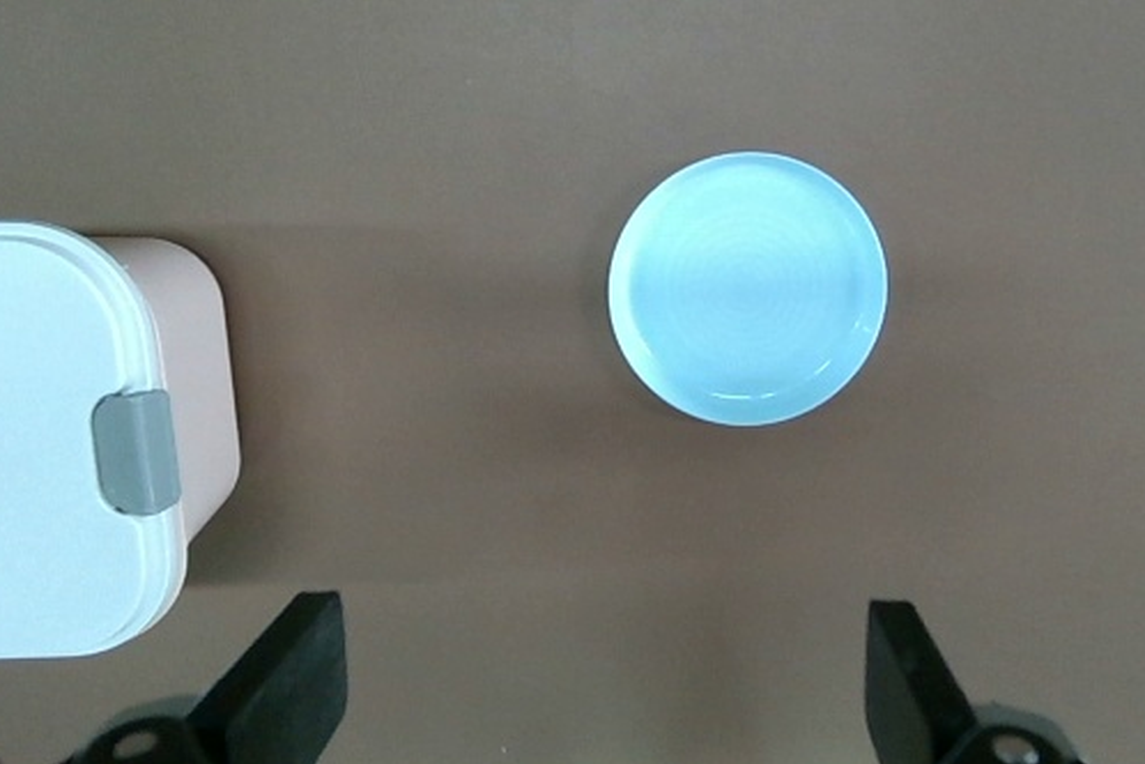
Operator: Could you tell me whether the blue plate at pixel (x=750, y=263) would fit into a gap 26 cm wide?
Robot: yes
